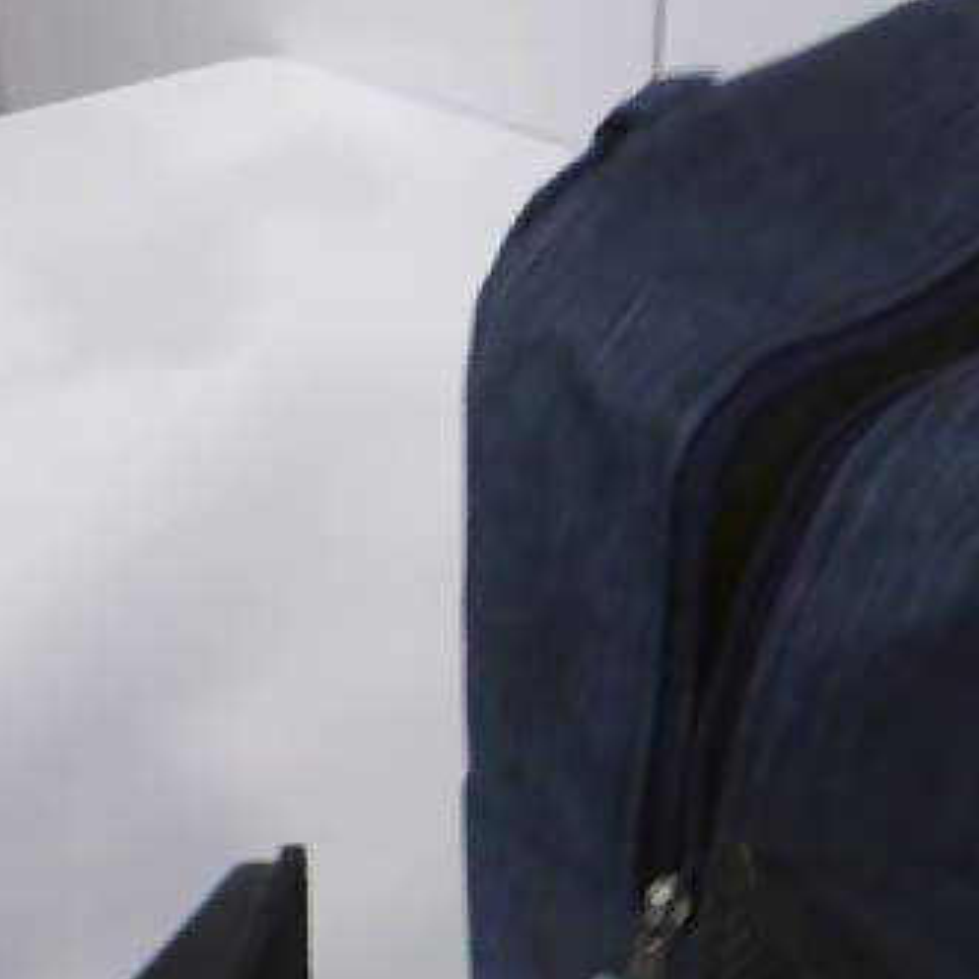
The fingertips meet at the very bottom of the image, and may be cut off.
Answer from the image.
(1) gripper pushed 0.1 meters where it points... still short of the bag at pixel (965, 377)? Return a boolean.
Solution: False
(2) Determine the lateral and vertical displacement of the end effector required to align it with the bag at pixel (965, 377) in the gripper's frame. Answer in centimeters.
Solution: Move the gripper 6.1 centimeters to the right and 2.7 centimeters up.
